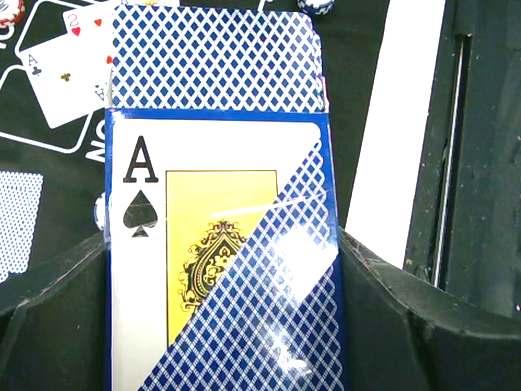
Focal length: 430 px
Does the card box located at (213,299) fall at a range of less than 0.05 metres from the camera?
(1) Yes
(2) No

2

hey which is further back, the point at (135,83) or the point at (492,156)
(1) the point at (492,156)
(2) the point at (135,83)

1

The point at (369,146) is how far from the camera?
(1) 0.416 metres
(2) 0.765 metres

1

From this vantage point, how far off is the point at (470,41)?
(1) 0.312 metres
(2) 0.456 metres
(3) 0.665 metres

2

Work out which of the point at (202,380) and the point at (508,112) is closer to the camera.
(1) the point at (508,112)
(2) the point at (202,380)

2

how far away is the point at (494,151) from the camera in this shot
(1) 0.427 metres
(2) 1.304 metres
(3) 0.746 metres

1

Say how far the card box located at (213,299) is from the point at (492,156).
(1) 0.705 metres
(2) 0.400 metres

2

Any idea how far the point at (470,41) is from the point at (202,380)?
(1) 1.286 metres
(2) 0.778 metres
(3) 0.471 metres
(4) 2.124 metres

3

